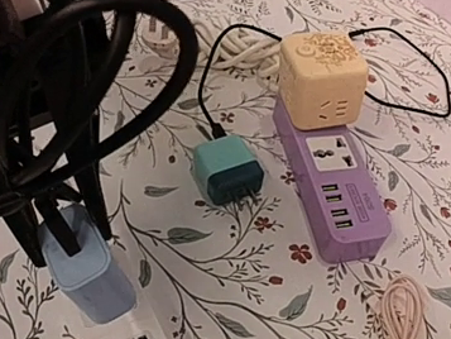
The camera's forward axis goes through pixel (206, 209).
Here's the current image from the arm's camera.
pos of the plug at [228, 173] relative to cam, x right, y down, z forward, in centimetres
(1.6, -2.5, 31.4)
